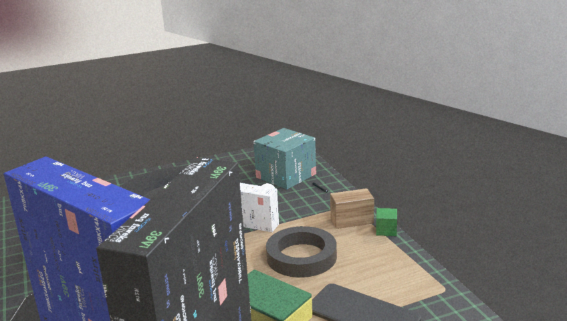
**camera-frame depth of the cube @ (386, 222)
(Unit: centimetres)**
109 cm

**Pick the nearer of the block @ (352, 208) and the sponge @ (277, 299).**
the sponge

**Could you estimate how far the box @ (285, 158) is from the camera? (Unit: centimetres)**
124 cm

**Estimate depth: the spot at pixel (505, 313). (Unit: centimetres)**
215 cm

